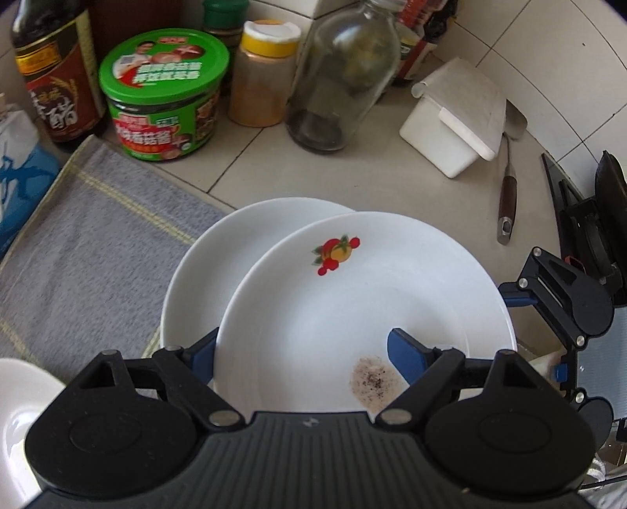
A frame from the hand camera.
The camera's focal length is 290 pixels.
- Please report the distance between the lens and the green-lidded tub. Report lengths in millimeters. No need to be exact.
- approx. 155 millimeters
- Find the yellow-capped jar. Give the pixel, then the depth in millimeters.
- <263, 74>, 206 millimeters
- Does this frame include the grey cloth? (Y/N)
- Y
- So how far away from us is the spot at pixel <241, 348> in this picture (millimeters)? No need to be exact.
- approx. 134 millimeters
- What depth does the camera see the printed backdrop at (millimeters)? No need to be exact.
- no printed backdrop visible
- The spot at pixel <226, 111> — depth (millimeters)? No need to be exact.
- approx. 255 millimeters
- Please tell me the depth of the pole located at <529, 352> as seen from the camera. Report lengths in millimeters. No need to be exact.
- not in this picture
